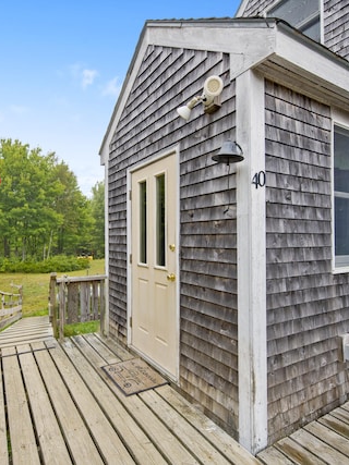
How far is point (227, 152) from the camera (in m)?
1.979
